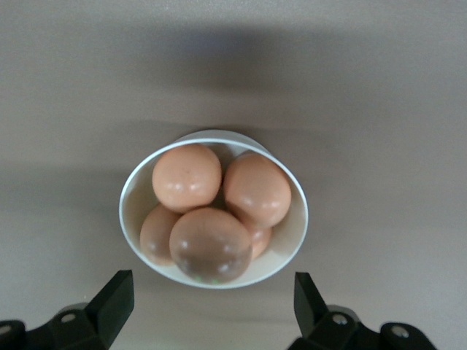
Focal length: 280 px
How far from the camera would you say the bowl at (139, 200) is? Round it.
Approximately 19 cm.
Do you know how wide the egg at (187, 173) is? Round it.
Probably around 4 cm.
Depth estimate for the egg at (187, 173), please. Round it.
Looks like 16 cm.
